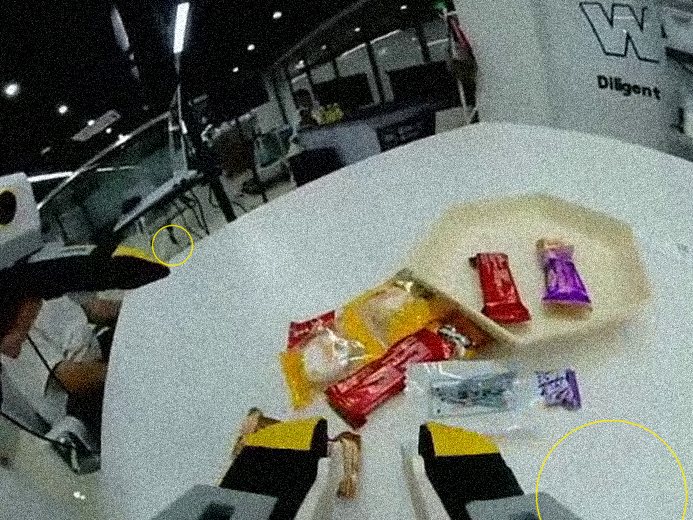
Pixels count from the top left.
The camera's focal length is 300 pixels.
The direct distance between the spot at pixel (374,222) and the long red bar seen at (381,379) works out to 26.1 cm.
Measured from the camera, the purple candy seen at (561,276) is 18.4 cm away.
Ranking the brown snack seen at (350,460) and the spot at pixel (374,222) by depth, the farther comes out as the spot at pixel (374,222).
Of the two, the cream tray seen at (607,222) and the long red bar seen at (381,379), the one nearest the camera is the long red bar.
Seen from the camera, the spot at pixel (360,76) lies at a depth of 264.2 cm.
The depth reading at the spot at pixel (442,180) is 48.2 cm.
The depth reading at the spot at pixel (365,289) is 28.3 cm.
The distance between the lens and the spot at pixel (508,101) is 192.5 cm.
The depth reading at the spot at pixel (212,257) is 48.9 cm.
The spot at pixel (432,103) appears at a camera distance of 223.7 cm.
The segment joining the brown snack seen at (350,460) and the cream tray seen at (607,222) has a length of 29.9 cm.
